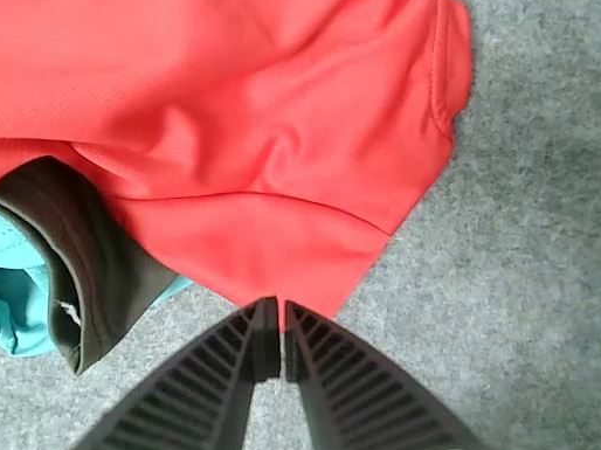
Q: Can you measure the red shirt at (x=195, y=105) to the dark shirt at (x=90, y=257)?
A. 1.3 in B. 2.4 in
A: B. 2.4 in
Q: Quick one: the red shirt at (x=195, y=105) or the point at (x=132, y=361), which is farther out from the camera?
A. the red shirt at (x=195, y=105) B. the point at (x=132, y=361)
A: B. the point at (x=132, y=361)
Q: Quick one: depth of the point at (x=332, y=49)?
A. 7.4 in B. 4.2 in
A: A. 7.4 in
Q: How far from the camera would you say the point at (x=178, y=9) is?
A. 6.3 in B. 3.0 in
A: A. 6.3 in
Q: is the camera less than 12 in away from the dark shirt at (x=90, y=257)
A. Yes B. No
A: A. Yes
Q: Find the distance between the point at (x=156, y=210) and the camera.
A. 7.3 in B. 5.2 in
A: A. 7.3 in
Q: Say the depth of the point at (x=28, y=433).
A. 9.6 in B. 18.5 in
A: A. 9.6 in
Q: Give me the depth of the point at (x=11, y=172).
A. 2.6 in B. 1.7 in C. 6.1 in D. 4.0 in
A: C. 6.1 in
